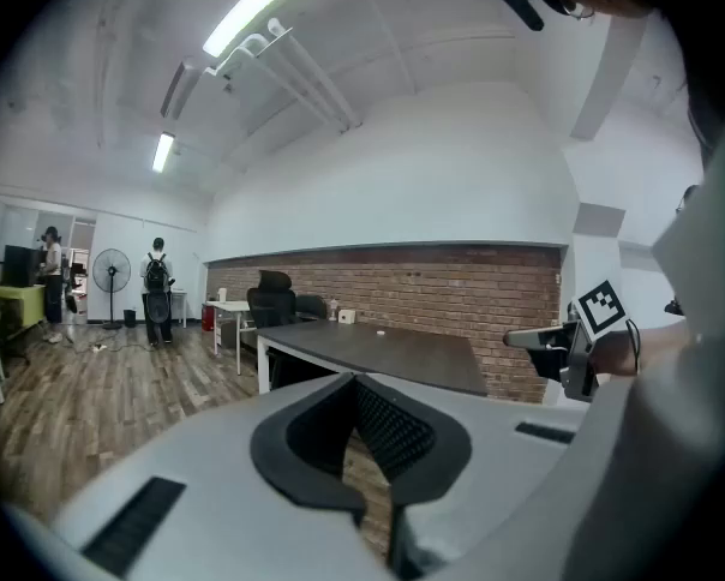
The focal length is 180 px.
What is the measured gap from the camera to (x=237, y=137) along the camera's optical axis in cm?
184.4

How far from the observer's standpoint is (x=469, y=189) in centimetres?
111.3

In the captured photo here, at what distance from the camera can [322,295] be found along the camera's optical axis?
180.3 centimetres

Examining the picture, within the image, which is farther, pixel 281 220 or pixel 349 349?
pixel 281 220

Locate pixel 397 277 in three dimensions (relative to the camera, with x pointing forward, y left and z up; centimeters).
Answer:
(147.3, -29.2, 10.3)

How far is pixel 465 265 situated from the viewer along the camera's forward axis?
1248 millimetres

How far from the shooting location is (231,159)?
2.282 metres

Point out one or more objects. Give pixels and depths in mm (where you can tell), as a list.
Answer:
- black office chair (273, 300): 1325 mm
- standing fan (112, 270)

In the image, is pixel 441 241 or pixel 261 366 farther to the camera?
pixel 441 241

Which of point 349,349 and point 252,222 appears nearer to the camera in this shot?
point 349,349

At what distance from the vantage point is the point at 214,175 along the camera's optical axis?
2.626 m

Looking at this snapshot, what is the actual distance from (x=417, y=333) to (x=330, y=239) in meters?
1.107

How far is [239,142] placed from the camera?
6.394 ft

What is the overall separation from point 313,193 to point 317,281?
0.960 meters

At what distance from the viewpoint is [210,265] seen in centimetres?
332.4

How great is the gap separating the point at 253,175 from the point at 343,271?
2571mm

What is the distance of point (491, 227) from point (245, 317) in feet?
9.114

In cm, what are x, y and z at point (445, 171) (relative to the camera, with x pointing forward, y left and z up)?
(119.1, -65.8, 92.4)
